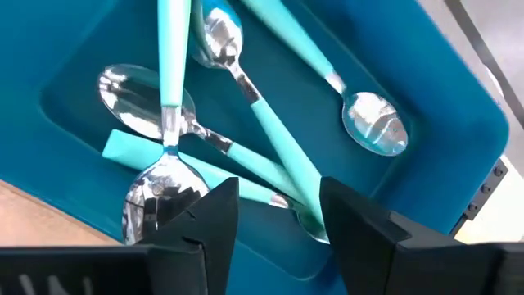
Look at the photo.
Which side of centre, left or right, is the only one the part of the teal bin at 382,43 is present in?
Right
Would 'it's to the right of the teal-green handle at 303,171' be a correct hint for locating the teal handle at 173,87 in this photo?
No
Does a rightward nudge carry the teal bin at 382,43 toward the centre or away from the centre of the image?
Away from the centre
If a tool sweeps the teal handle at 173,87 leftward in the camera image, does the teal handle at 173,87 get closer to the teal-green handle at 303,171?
No
